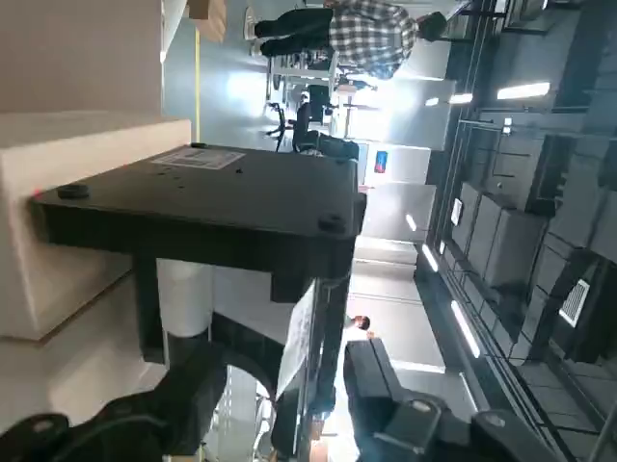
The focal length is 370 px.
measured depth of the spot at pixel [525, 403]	404 cm
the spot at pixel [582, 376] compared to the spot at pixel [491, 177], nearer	The spot at pixel [582, 376]
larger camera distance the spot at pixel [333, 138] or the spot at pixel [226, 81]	The spot at pixel [333, 138]
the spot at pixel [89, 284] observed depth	22 cm
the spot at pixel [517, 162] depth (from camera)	510 cm
